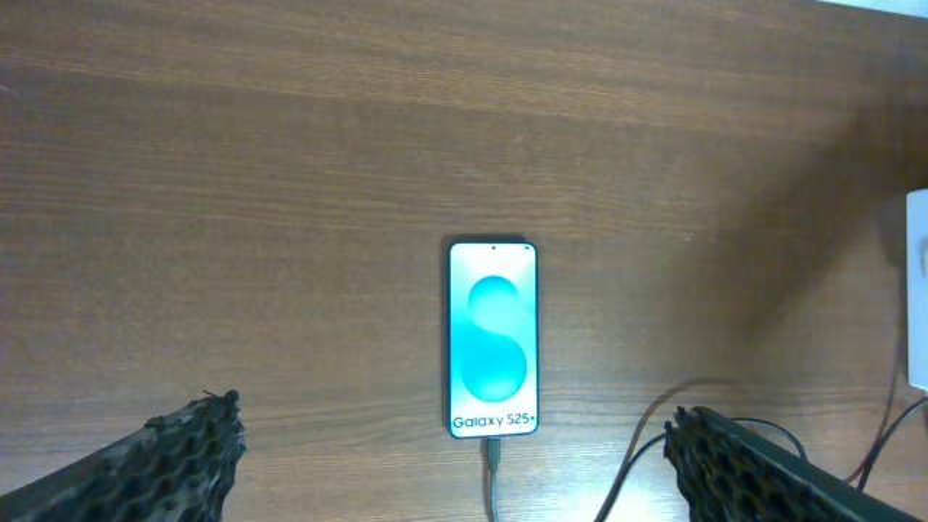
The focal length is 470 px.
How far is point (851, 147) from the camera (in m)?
0.49
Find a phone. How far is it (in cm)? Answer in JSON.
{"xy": [490, 266], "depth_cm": 38.8}
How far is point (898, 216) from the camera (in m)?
0.50
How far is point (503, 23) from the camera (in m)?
0.41
